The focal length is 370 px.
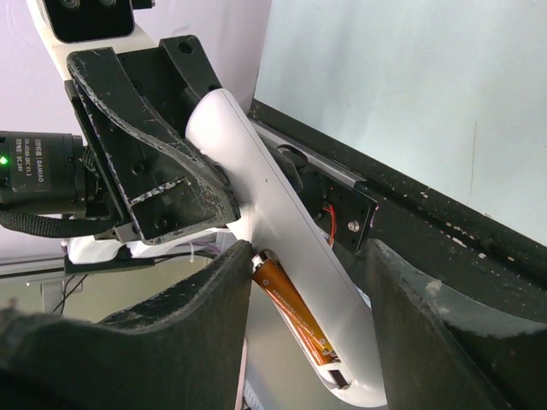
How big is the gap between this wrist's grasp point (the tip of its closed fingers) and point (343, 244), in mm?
322

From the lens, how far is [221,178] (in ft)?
0.463

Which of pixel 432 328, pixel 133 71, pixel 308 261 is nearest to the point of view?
pixel 432 328

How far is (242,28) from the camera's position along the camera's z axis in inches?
26.08

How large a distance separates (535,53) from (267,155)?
0.261 meters

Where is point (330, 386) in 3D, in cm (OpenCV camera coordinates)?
(2.3, 7.3, 14.6)

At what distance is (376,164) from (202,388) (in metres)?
0.375

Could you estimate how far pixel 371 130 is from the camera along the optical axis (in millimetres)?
422

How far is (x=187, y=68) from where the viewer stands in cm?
20.3

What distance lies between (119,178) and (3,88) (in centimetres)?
48.6

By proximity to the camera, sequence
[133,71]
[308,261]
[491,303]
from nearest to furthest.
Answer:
[308,261] < [133,71] < [491,303]

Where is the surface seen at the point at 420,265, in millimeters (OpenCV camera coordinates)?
(153, 62, 367)

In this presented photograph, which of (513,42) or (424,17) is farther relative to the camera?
(424,17)

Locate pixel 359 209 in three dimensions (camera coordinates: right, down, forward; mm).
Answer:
(103, 6, 429)

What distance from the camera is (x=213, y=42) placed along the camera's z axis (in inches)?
25.62

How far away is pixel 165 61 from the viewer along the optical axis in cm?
20.9

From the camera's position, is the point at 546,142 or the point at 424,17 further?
the point at 424,17

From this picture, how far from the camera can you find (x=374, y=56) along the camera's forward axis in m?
0.413

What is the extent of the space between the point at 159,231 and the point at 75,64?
0.288 ft

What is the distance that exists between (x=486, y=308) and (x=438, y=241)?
0.296 metres

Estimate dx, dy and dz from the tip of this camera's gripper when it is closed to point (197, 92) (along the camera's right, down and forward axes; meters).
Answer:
(-0.054, -0.077, 0.049)

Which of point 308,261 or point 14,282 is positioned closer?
point 308,261

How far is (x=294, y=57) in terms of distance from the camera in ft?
1.807

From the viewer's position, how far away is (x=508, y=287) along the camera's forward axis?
0.293 metres

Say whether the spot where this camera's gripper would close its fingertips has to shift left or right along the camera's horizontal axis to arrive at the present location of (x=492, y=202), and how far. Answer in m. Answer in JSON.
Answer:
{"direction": "right", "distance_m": 0.177}

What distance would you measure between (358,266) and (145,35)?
0.333 m

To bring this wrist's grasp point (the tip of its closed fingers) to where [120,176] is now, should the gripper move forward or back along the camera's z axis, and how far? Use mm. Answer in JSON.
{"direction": "forward", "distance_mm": 40}
